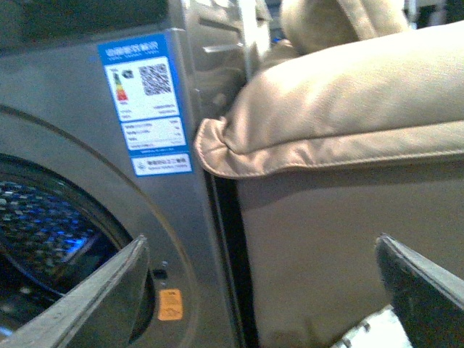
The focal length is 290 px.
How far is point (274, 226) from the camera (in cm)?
34.1
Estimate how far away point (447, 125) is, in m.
0.238
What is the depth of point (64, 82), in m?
0.271
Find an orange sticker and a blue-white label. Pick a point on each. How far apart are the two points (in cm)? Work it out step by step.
Orange sticker: pixel (170, 305), depth ~ 40.3 cm
Blue-white label: pixel (149, 101), depth ~ 26.9 cm
Offset across the image ~ 25.0 cm
Depth offset = 40.3 - 26.9 = 13.4 cm
Straight-line distance = sqrt(offset across the image**2 + depth offset**2) = sqrt(25.0**2 + 13.4**2) = 28.4 cm
